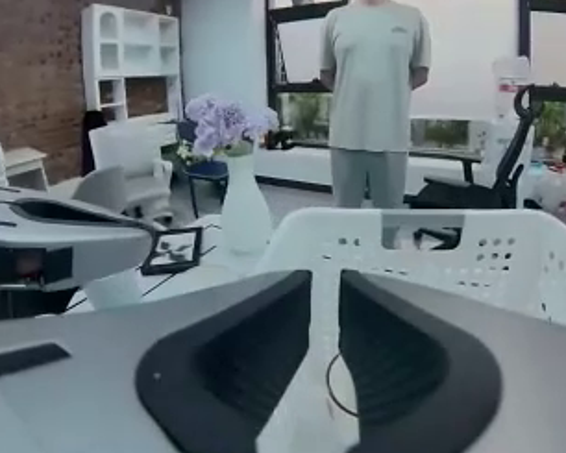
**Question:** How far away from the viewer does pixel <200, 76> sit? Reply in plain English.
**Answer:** Somewhere near 9.7 ft.

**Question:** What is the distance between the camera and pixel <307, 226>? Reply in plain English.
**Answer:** 0.9 ft from the camera.

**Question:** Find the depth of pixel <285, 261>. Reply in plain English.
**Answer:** 0.8 ft.

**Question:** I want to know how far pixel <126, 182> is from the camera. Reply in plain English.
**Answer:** About 7.3 ft from the camera.

